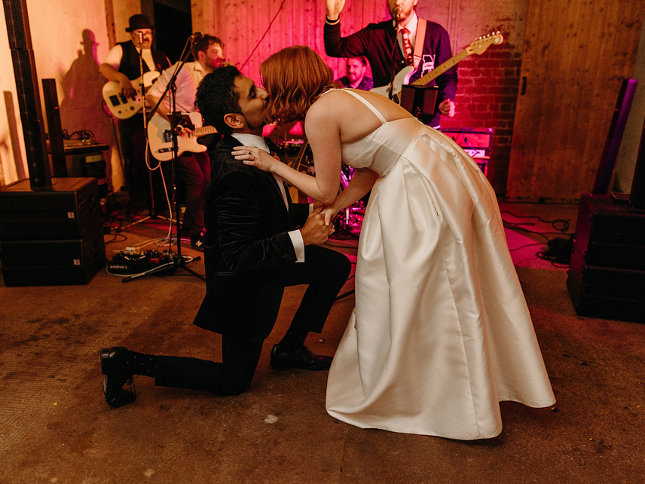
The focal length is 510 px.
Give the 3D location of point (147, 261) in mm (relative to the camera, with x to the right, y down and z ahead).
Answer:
(-1261, 144, 3678)

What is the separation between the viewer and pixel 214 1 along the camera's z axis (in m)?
6.29

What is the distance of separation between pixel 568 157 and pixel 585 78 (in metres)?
0.88

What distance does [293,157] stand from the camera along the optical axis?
4.82 meters

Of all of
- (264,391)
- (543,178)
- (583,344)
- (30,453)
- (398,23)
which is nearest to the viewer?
(30,453)

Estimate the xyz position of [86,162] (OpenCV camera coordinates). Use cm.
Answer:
(-234, -78, 506)

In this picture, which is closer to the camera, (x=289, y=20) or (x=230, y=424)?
(x=230, y=424)

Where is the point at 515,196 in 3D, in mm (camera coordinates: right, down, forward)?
(2296, -542, 6182)

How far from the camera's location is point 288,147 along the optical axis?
4780mm

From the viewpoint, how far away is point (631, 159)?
604 cm

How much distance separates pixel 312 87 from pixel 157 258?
7.63 feet

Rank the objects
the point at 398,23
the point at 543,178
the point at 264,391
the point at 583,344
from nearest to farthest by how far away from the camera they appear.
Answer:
the point at 264,391, the point at 583,344, the point at 398,23, the point at 543,178

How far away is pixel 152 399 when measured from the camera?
2.15m

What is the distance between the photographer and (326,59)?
6386 mm

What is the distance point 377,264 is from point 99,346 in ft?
5.21

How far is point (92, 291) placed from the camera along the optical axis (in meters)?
3.35

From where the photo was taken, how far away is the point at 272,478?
5.59ft

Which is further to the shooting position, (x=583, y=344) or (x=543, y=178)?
(x=543, y=178)

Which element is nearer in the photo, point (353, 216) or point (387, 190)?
point (387, 190)

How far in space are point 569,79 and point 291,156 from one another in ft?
11.0

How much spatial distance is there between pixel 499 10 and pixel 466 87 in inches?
34.3

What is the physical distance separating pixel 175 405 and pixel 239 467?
49cm

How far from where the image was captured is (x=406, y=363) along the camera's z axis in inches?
72.4
